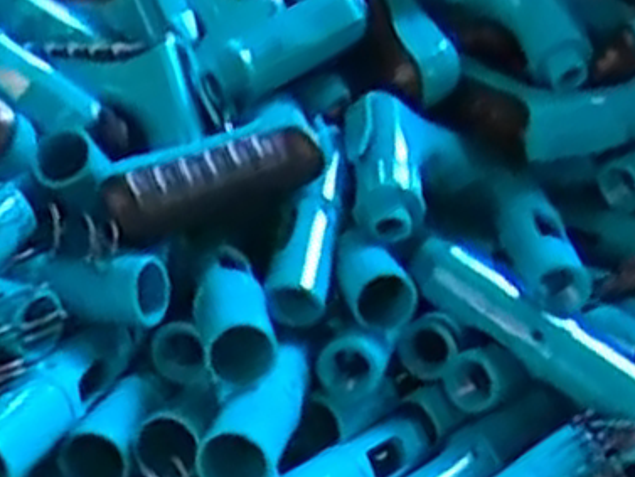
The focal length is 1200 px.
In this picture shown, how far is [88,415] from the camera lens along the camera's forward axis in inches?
19.49

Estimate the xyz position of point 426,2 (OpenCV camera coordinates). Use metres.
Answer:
(0.064, -0.136, 0.705)

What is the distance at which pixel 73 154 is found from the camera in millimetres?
548

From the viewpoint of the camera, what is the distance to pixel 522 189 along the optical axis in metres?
0.635

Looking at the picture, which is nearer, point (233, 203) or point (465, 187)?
point (233, 203)

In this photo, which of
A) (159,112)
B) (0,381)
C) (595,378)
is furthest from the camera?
(159,112)

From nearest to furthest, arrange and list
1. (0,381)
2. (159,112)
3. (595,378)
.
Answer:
(0,381)
(595,378)
(159,112)

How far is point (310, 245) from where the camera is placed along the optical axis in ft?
1.863

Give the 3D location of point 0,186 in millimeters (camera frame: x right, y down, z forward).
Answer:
(-132, -22, 504)

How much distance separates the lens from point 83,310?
51.9 centimetres

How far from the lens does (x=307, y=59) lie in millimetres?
612

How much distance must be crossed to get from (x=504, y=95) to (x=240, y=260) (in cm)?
17.6

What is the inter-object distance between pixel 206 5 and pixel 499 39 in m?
0.169

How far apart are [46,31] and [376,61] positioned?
177mm

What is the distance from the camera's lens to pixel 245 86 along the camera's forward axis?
0.613 metres

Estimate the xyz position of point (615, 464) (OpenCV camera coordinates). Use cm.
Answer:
(12.5, 9.5, 49.6)

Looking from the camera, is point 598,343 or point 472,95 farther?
point 472,95

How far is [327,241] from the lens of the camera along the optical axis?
574 millimetres

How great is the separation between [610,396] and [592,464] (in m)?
0.039

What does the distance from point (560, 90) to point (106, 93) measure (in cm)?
24.3

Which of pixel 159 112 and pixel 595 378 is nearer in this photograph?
pixel 595 378

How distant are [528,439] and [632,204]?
0.161 meters

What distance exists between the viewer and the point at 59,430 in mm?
476
